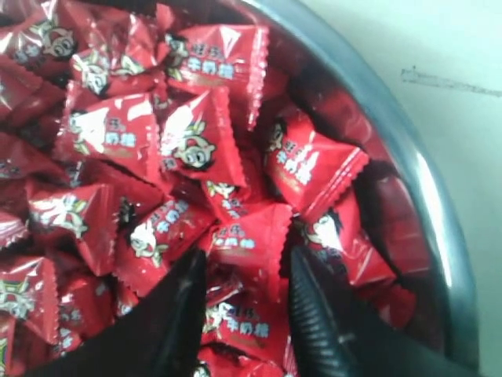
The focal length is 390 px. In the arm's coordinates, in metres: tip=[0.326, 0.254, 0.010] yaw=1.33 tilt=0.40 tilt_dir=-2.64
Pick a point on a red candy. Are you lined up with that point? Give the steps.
Red candy: at (199, 149)
Where the gripper would land: (247, 274)
Gap right in the image ≈ -0.016 m
Gap up in the image ≈ 0.038 m
Image right, in the arm's axes = (cos(yaw), sin(yaw)) = (cos(1.33), sin(1.33)) = (0.238, 0.971)
Image up, in the arm's axes = (-sin(yaw), cos(yaw)) = (-0.971, 0.238)
Move = gap right × image right + gap up × image up = -0.016 × (0.238, 0.971) + 0.038 × (-0.971, 0.238) = (-0.041, -0.006) m
Goal = tip + move = (0.326, 0.254) + (-0.041, -0.006) = (0.285, 0.248) m
Distance to move = √((-0.041)² + (-0.006)²) = 0.041 m
Lined up (within 0.02 m)? 0.041 ≥ 0.02, so no
